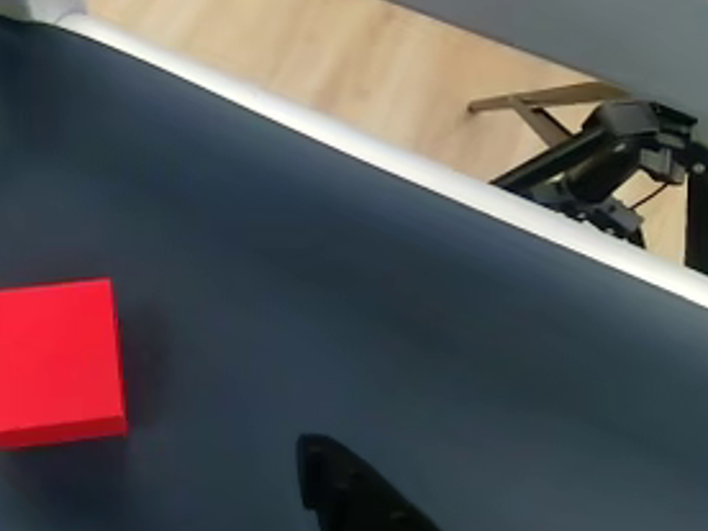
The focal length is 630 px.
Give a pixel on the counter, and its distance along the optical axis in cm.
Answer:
(460, 383), 16.7 cm

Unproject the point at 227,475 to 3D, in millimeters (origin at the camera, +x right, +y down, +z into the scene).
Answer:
(-30, 49, 145)

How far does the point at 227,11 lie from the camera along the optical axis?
1.114m

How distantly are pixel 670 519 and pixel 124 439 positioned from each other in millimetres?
126

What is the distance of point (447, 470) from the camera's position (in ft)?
0.520

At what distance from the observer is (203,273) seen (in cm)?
16.2

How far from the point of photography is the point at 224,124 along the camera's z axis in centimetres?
18.0

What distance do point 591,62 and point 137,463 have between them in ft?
0.404

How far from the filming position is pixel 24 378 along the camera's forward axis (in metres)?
0.114

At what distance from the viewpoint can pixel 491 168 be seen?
1109 millimetres

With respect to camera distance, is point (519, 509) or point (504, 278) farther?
point (504, 278)

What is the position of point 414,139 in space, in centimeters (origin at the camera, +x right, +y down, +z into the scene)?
(8.9, -20.6, 109.9)

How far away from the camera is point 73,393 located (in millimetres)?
116

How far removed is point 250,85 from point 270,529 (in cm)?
12.5

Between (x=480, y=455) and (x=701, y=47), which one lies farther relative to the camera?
(x=480, y=455)

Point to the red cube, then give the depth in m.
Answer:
(50, 362), 0.117 m

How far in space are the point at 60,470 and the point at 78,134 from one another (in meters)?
0.092

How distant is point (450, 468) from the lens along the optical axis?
159 mm

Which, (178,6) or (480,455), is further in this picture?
(178,6)
